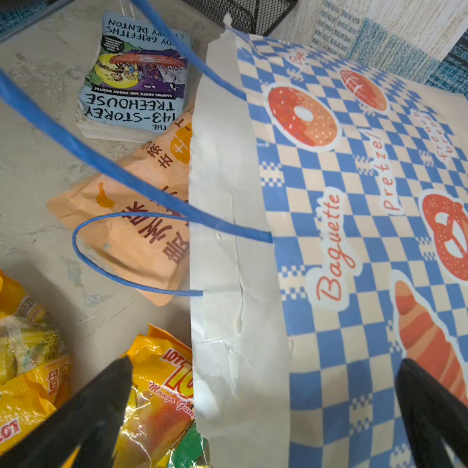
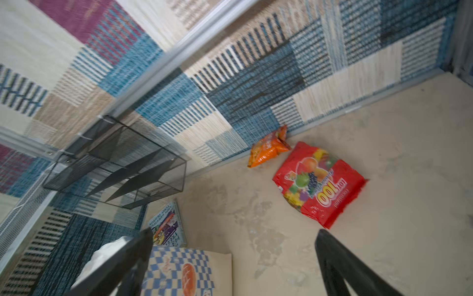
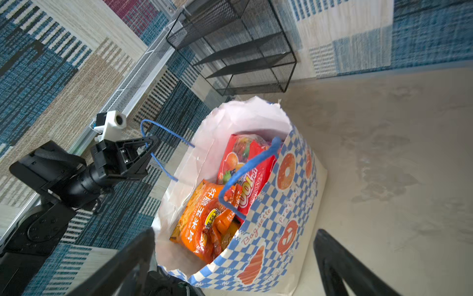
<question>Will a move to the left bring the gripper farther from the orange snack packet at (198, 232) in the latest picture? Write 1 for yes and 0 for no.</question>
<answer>0</answer>
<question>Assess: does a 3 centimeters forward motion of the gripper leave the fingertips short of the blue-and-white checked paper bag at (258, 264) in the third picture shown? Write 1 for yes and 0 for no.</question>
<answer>1</answer>
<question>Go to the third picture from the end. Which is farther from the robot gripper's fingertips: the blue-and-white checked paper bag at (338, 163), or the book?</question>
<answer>the book</answer>
